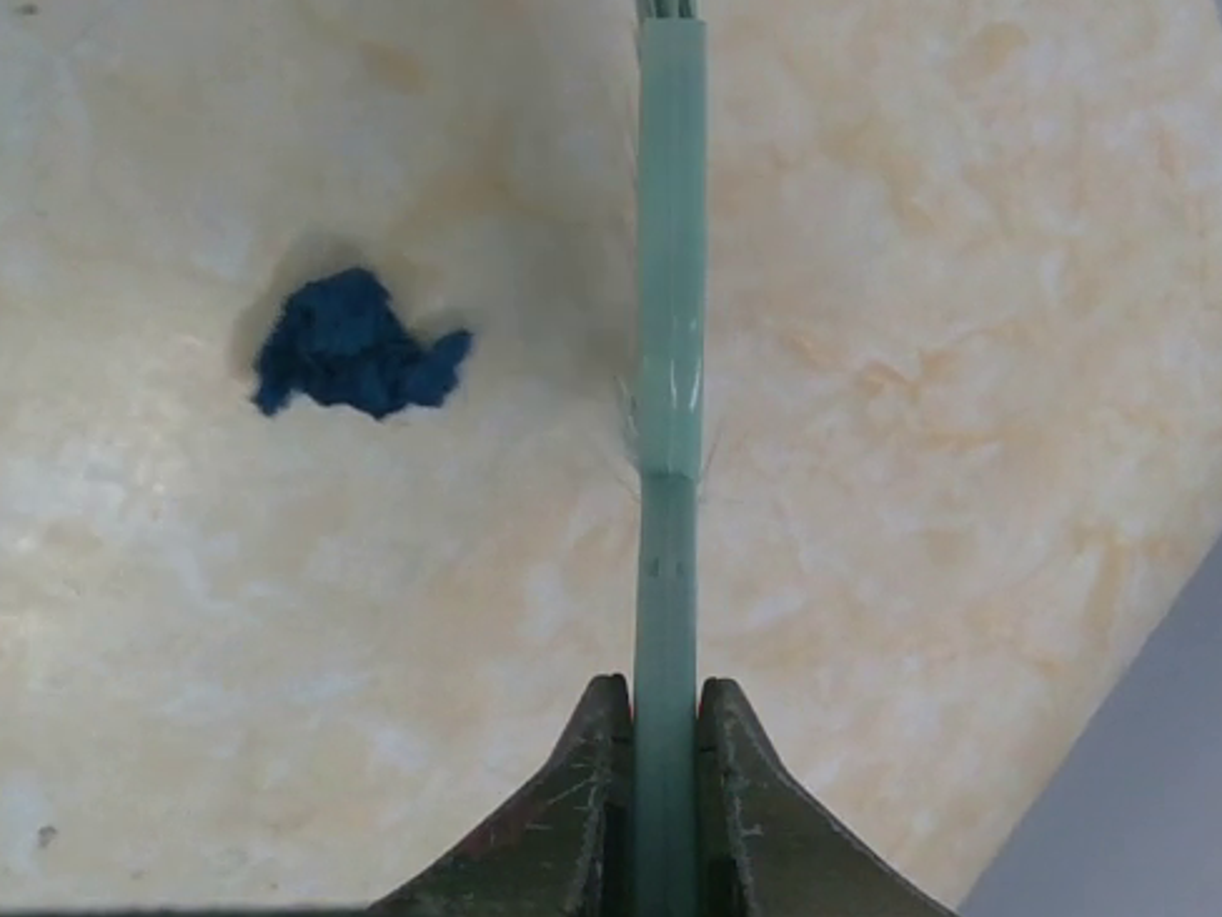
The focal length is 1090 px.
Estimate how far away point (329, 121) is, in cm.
23.0
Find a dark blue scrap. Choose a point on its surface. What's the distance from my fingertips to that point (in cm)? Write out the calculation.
Where the fingertips would meet: pixel (675, 693), depth: about 14.9 cm
Dark blue scrap: pixel (339, 354), depth: about 23.6 cm
Ahead = object depth - fingertip depth = 23.6 - 14.9 = 8.7 cm
Right of the fingertips: about -7.6 cm
Down from the fingertips: about -6.2 cm
Distance = sqrt(ahead^2 + right^2 + down^2) = sqrt(8.7^2 + (-7.6)^2 + (-6.2)^2) = 13.1 cm
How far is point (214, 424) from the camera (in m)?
0.241
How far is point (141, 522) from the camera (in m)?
0.240
